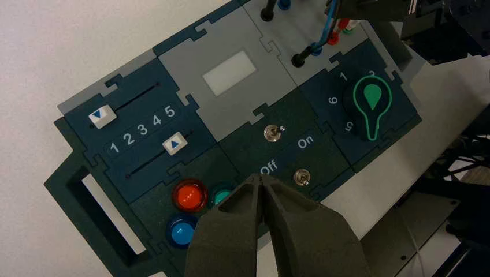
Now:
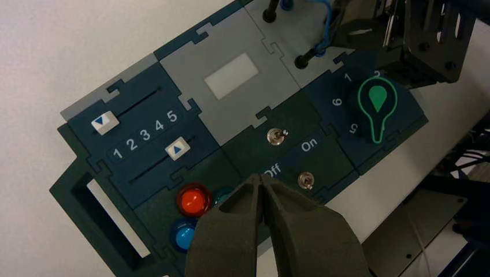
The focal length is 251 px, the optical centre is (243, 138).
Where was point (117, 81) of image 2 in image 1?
[116, 75]
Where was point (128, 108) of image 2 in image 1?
[126, 103]
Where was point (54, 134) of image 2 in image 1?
[49, 129]
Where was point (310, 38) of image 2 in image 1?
[307, 36]
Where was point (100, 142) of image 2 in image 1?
[97, 135]
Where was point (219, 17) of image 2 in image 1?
[217, 15]
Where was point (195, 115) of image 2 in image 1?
[193, 110]
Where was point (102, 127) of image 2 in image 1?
[99, 121]
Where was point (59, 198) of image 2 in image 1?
[53, 192]
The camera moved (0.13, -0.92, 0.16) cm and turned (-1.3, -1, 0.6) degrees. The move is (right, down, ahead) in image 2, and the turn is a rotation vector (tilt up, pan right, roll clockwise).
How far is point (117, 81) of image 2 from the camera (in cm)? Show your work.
Same point in image 1: (116, 75)
Lens distortion: small
Corrected for the turn = (116, 75) rotated by (1.3, 1, -0.6) degrees = (120, 71)
Shift in y = 71 − 81 = -10 px
Pixels from centre = 71 − 138 = -67 px
Depth = (focal length × move down − pixels from centre × move ahead) ÷ shift = (251 × (-0.92) − (-67) × 0.16) ÷ (-10) = (-230.92 − (-10.72)) ÷ (-10) = -220.2 ÷ (-10) = 22.0 cm
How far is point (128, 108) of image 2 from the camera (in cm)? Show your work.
Same point in image 1: (126, 103)
Lens distortion: small
Corrected for the turn = (126, 103) rotated by (1.3, 1, -0.6) degrees = (131, 99)
Shift in y = 99 − 108 = -9 px, too small to triangulate
Depth ≈ 22.6 cm
